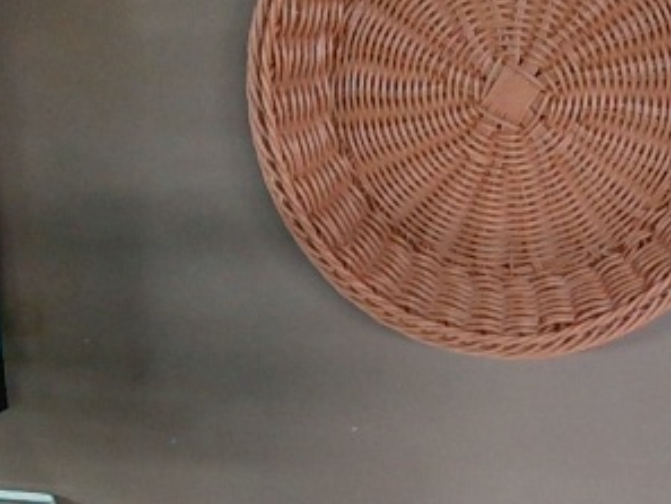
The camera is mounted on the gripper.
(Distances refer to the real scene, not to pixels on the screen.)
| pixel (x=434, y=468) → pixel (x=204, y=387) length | 171 mm. |
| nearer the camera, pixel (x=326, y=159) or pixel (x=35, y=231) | Pixel (x=326, y=159). |
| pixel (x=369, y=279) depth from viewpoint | 531 mm. |
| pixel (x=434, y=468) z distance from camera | 597 mm. |
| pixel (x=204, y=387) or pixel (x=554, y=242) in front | Pixel (x=554, y=242). |
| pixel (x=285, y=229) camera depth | 585 mm. |
